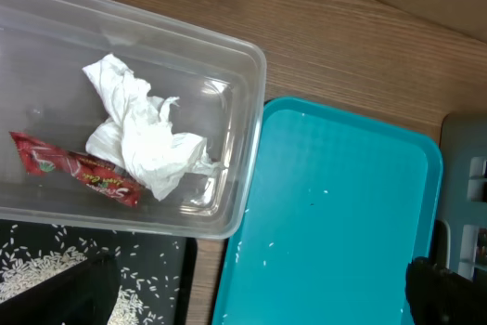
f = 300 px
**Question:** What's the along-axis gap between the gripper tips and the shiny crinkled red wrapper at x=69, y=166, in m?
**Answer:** Approx. 0.193 meters.

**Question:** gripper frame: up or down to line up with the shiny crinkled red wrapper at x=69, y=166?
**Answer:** Move down.

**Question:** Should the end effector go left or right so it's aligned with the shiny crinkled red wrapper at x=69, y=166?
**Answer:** Left, no doubt.

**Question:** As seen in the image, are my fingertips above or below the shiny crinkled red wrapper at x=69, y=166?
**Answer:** The fingertips appear below the shiny crinkled red wrapper at x=69, y=166 in the image.

